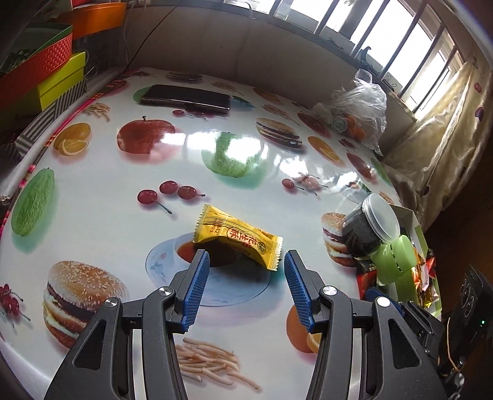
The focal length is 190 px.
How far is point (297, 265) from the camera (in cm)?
10.0
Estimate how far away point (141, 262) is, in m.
0.137
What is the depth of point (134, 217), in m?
0.155
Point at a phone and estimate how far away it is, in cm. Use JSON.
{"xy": [188, 96], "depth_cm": 28.9}
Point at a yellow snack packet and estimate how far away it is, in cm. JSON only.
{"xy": [237, 236], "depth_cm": 15.8}
